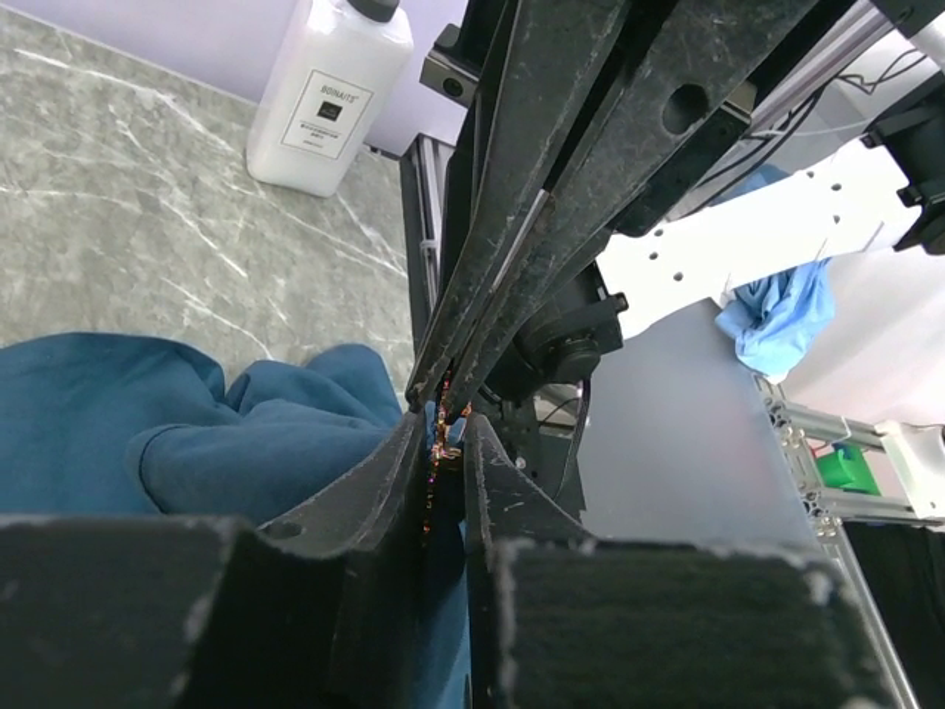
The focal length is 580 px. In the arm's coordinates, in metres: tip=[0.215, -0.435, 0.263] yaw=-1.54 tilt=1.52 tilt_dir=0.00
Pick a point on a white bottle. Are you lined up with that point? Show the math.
White bottle: at (346, 50)
Spot straight below the gripper: (237, 608)
Gap right in the image ≈ -0.038 m (measured in the arm's xy plane; from this camera angle, the point appears right of the landing spot)
Gap up in the image ≈ 0.320 m
Image right, in the arm's axes = (cos(yaw), sin(yaw)) = (cos(-1.54), sin(-1.54)) = (0.031, -1.000)
Image up, in the arm's axes = (-sin(yaw), cos(yaw)) = (1.000, 0.031)
Move = gap right × image right + gap up × image up = -0.038 × (0.031, -1.000) + 0.320 × (1.000, 0.031) = (0.319, 0.048) m
Goal = tip + move = (0.215, -0.435) + (0.319, 0.048) = (0.534, -0.387) m
Length of the move = √(0.319² + 0.048²) = 0.323 m
Lined up (within 0.02 m)? 0.323 ≥ 0.02, so no
